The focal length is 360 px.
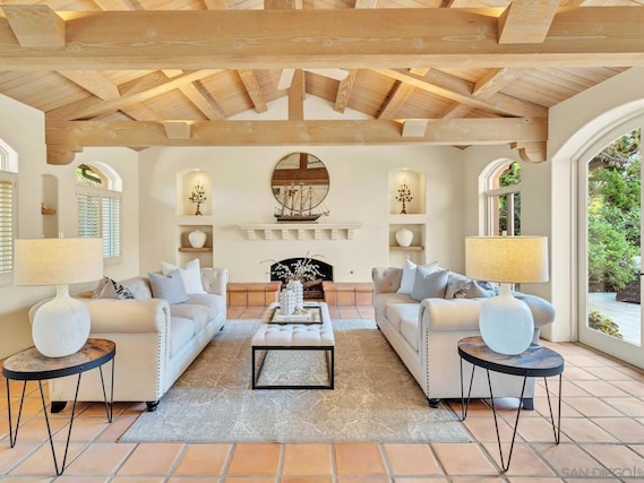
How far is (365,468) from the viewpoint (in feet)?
6.50

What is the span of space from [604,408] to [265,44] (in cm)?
343

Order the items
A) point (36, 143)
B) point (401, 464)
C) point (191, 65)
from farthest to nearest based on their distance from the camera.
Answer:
point (36, 143) → point (191, 65) → point (401, 464)

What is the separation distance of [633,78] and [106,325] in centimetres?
476

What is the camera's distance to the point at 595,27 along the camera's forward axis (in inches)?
92.7

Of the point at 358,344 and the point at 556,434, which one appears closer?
the point at 556,434

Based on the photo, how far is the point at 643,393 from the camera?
296 centimetres

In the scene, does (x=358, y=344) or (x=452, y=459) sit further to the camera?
(x=358, y=344)

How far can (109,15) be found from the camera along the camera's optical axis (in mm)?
2278

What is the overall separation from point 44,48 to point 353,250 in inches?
205

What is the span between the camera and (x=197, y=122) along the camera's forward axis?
437 cm

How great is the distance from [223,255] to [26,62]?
4537 mm

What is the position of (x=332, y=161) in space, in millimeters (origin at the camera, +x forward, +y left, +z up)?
(6635, -173, 1459)

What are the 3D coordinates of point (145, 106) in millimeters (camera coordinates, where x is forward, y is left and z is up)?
(4994, 2474, 1883)

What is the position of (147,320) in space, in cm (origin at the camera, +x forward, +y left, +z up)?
(254, 124, -56)

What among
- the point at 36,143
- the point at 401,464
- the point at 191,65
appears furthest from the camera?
the point at 36,143

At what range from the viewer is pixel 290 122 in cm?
441

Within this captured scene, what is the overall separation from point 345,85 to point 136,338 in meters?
4.29

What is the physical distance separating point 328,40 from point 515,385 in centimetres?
269

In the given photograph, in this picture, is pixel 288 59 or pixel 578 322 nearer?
pixel 288 59

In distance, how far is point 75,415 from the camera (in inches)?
97.6

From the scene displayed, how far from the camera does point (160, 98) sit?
4.99 m

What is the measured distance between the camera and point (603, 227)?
13.1ft
